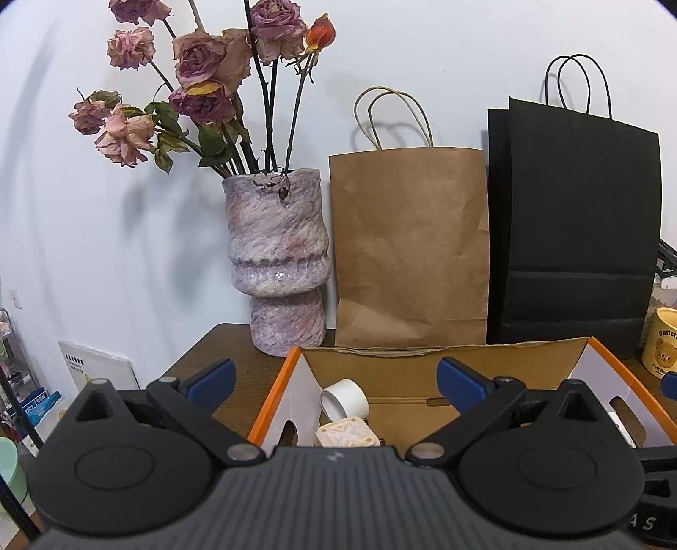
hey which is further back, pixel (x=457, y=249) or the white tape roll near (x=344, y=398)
The farther one is pixel (x=457, y=249).
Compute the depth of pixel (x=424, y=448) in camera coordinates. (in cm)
6.1 cm, roughly.
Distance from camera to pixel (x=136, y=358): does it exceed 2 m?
No
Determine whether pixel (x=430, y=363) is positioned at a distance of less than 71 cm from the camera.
Yes
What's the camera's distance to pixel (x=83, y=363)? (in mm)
Its depth is about 731 mm.
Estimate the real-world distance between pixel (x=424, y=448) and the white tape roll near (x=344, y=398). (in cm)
roughly 21.8 cm
